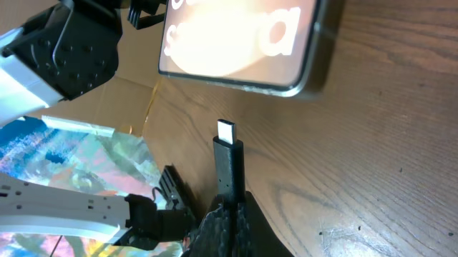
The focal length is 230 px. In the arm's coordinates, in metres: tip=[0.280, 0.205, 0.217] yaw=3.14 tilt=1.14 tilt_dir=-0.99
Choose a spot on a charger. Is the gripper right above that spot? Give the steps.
Charger: at (230, 168)
Where the gripper would land: (402, 224)
Offset right in the picture ≈ 0.015 m (measured in the arm's xy plane; from this camera angle, the point appears left of the landing spot)
Offset up in the picture ≈ 0.014 m
Picture right, in the arm's axes = (cos(yaw), sin(yaw)) = (cos(3.14), sin(3.14)) = (-1.000, 0.002)
Picture up, in the arm's axes = (-sin(yaw), cos(yaw)) = (-0.002, -1.000)
Move = offset right * picture right + offset up * picture up = 0.015 * (-1.000, 0.002) + 0.014 * (-0.002, -1.000) = (-0.015, -0.014) m
New position = tip + move = (0.280, 0.205) + (-0.015, -0.014) = (0.265, 0.191) m
Length of the move = sqrt((-0.015)^2 + (-0.014)^2) = 0.021 m
Lined up (within 0.02 m)? 0.021 >= 0.02, so no
